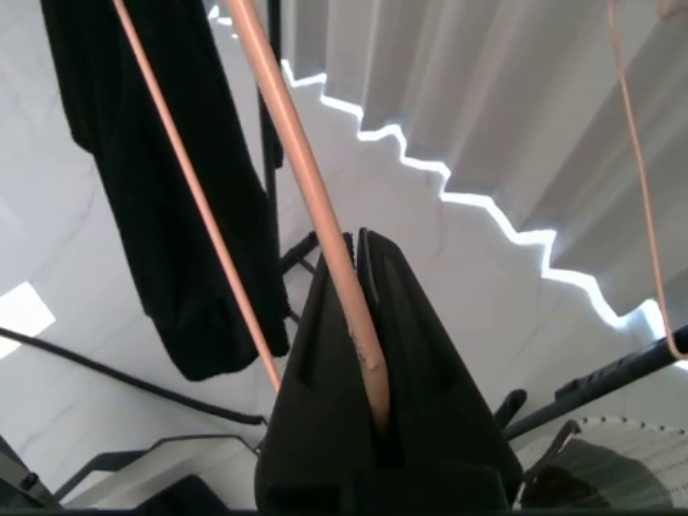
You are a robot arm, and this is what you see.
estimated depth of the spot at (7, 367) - 117cm.
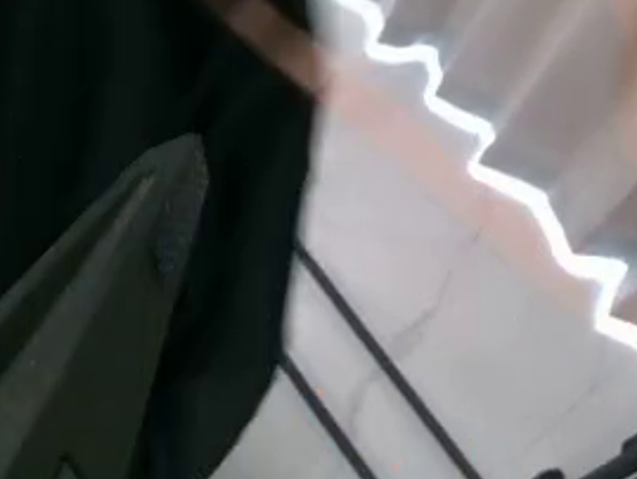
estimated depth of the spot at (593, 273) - 147cm.
